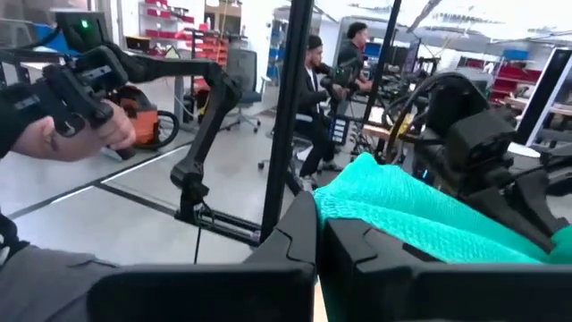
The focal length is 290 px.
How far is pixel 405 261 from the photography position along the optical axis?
5.8 centimetres

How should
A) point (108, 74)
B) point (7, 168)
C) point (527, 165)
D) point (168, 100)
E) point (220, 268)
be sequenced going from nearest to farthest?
point (220, 268) → point (527, 165) → point (108, 74) → point (7, 168) → point (168, 100)

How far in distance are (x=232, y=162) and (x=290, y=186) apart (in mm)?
2682

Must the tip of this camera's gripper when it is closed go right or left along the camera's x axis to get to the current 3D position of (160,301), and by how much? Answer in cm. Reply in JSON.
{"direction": "left", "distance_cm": 2.6}

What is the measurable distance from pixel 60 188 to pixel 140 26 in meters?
3.341

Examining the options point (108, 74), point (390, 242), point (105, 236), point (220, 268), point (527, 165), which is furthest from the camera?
point (105, 236)

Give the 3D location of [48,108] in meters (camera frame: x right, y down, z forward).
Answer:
(-0.340, -0.074, 0.411)

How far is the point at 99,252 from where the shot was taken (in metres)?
1.741

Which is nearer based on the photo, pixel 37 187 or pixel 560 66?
pixel 37 187

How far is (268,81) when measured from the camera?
507.5cm

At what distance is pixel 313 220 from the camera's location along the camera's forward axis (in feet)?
0.265

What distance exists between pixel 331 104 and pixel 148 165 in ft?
6.323

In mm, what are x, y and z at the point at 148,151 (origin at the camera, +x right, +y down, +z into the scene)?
(-1539, -94, 3256)

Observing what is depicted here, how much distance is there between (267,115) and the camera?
522.9 cm

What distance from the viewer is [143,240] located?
190.4 centimetres

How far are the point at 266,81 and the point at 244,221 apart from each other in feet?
14.646

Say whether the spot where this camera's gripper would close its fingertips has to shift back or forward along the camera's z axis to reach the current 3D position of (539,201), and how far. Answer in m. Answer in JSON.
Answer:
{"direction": "forward", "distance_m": 0.151}

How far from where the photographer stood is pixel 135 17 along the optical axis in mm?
4564

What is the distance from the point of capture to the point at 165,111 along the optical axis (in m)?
3.394

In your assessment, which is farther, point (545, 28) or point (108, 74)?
point (545, 28)

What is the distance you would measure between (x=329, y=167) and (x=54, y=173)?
2705mm

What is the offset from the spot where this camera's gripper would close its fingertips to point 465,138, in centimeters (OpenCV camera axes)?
(17.5, -4.1, 18.5)

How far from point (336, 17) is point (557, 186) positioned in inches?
185.97

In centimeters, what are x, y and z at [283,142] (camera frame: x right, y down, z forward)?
(-0.2, -3.8, 64.3)

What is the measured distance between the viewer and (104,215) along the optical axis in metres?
2.083

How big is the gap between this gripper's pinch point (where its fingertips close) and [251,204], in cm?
246.0

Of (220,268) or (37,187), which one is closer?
(220,268)
